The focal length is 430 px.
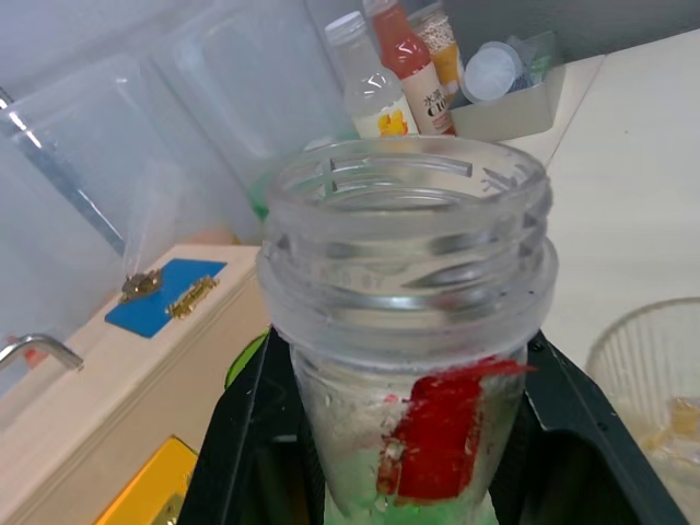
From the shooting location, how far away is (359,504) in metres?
0.06

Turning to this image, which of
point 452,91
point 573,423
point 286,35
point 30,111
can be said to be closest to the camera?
point 573,423

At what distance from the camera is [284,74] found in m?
0.42

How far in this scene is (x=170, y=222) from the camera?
34.2cm

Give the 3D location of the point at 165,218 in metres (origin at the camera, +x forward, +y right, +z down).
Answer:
(0.340, -0.144, -0.034)

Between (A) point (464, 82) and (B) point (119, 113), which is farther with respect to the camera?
(A) point (464, 82)

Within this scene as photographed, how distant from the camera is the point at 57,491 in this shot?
0.17 meters

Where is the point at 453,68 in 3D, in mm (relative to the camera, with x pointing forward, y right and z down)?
(565, 138, -253)

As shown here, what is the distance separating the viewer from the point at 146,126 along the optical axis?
340mm

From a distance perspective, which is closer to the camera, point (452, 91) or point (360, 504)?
point (360, 504)

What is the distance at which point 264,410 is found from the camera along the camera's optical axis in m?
0.06

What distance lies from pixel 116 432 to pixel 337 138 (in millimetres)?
353

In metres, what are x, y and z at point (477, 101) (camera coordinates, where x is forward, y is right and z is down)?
(0.468, 0.140, -0.174)

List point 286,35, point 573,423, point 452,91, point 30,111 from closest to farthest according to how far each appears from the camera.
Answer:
point 573,423 < point 30,111 < point 286,35 < point 452,91

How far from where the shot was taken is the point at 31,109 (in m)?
0.28

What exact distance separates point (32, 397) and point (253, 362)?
0.23 metres

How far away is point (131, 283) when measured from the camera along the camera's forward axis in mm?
284

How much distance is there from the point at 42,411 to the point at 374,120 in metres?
0.37

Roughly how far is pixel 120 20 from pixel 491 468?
1.624 feet

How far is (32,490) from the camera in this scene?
0.553ft

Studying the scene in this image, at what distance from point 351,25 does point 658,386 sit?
38.7 centimetres

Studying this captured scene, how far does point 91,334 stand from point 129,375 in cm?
8.5
